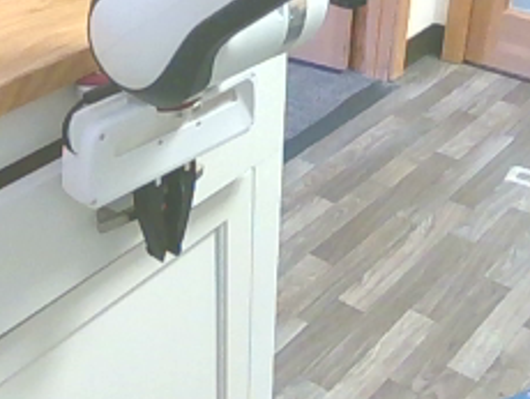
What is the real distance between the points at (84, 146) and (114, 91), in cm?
4.9
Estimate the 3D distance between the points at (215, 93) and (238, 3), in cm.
26.1
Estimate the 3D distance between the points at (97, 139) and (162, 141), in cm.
7.1
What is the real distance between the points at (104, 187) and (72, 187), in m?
0.03
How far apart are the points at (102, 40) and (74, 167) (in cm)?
15.7
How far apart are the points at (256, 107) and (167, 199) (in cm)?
11.6
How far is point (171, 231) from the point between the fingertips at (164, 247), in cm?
2.1
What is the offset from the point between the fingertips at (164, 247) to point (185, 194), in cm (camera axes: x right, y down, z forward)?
1.9, -5.0, -2.5
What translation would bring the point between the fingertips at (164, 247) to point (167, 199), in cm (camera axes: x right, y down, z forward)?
0.3, -4.8, -4.0
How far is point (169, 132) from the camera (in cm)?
74.6
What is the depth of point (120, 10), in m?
0.56
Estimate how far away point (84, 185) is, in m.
0.70
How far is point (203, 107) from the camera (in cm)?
76.8
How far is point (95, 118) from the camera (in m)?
0.69
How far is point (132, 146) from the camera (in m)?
0.72
